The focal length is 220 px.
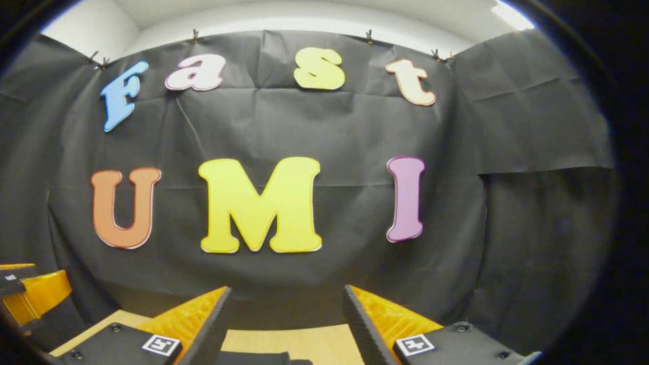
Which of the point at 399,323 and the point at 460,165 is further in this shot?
the point at 460,165

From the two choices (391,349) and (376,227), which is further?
(376,227)

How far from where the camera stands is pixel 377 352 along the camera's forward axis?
0.205ft

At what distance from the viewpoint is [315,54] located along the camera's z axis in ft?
2.419

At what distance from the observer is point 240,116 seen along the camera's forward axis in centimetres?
60.2

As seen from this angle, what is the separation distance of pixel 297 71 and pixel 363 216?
0.608 meters

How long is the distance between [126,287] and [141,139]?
55.2 cm

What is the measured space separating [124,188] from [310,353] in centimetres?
79.3

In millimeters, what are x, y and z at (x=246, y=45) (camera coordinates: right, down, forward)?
(-273, -630, 662)

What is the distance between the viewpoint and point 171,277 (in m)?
0.457

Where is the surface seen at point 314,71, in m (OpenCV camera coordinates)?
(-0.017, -0.474, 0.717)

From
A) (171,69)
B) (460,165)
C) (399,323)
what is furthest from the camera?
(460,165)

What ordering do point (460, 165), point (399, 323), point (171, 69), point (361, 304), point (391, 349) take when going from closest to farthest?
point (391, 349) < point (399, 323) < point (361, 304) < point (171, 69) < point (460, 165)

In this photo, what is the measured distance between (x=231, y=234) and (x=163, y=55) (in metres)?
0.820

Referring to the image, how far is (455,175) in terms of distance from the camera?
76.6 centimetres

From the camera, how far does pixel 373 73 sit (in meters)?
0.784

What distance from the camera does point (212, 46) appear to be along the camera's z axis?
616 mm

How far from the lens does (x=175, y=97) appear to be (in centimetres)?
53.4

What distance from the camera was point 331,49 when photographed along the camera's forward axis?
0.768m

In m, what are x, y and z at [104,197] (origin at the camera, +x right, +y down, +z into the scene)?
(-0.656, 0.028, 0.400)

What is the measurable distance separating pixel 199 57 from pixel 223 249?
0.775 meters

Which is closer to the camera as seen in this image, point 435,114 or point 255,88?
point 255,88

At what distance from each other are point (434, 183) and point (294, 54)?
75.8 cm
